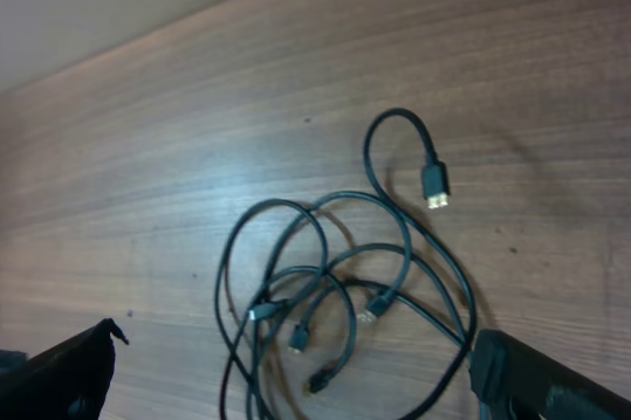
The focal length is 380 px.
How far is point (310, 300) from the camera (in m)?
0.357
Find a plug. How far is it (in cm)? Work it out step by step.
Location: (436, 186)
Edges: (432, 164), (438, 207)
Size in the image = √((438 − 432)² + (207 − 164)²) = 43 px
Physical size ≈ 3.5 cm
Depth = focal length × physical size ÷ size in the image = 380 × 3.5 ÷ 43 = 30.9 cm
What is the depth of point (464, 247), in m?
0.299
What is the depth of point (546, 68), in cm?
28.6
